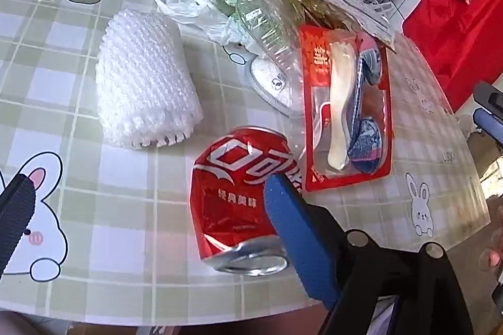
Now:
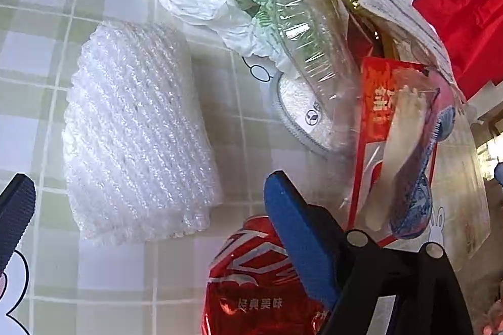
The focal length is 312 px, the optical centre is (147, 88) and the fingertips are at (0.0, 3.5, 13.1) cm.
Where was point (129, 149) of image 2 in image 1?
[139, 86]
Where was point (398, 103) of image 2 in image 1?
[332, 55]
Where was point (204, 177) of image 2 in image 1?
[187, 99]
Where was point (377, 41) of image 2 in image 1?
[327, 26]
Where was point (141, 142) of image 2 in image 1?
[146, 82]
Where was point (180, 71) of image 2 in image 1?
[171, 39]
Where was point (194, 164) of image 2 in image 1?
[180, 91]
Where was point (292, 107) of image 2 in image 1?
[261, 78]
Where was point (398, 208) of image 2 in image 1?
[348, 138]
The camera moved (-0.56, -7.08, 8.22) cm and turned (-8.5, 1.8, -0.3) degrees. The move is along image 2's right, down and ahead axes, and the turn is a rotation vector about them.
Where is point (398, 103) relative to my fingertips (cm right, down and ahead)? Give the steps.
In image 1: (332, 55)
Lens distortion: too large to triangulate
Depth ≈ 14.8 cm
Right of the camera ≈ 15.7 cm
Down from the camera ≈ 0.9 cm
Offset = (right, down, depth) − fingertips = (15.7, 0.9, 14.8) − (0.0, 3.5, 13.1) = (15.7, -2.6, 1.7) cm
Would the fingertips close on that exact spot? no
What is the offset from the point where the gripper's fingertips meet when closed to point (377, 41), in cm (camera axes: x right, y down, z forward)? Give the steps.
In image 1: (327, 26)
Lens distortion: large, but it has little effect on this depth
Without the rotation = (327, 26) rotated by (8.5, -1.8, 0.3) degrees = (322, -21)
Parallax in y = -21 − 41 = -62 px
Pixels from centre = -21 − 88 = -109 px
Depth = (focal length × move down − pixels from centre × move ahead) ÷ parallax = (312 × (-7.08) − (-109) × 8.22) ÷ (-62) = (-2208.96 − (-895.98)) ÷ (-62) = -1312.98 ÷ (-62) = 21.2 cm
Right of the camera ≈ 19.7 cm
Down from the camera ≈ -4.0 cm
Offset = (right, down, depth) − fingertips = (19.7, -4.0, 21.2) − (0.0, 3.5, 13.1) = (19.7, -7.5, 8.1) cm
Would the fingertips close on that exact spot? no
